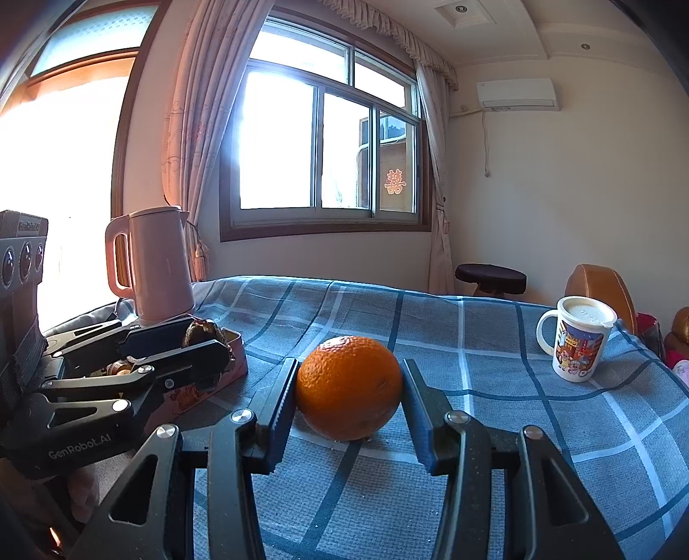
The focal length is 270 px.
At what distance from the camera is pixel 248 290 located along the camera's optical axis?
1.649 ft

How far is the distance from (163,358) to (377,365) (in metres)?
0.099

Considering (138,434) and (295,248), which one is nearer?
(138,434)

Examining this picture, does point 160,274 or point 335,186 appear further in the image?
point 335,186

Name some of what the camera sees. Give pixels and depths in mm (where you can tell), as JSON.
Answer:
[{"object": "lidded mug", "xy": [577, 340]}, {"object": "pink kettle", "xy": [159, 263], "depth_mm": 409}]

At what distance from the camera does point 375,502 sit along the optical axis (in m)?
0.144

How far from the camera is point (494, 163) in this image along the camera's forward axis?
6.365ft

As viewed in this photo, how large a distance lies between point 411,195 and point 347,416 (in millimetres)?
2388

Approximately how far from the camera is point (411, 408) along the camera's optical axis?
0.091 metres

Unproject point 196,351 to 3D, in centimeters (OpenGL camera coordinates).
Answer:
(-7.6, -2.7, -11.6)

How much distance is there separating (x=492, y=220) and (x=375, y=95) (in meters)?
1.510

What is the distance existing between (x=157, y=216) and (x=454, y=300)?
0.552 metres

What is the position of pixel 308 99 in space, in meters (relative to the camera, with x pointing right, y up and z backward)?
(-0.245, 1.254, -1.328)

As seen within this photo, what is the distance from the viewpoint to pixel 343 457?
0.189 m

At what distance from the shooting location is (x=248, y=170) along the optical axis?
1230 mm

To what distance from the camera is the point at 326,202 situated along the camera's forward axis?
163.8 centimetres

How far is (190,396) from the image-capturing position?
0.227 metres

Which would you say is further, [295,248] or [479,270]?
[479,270]
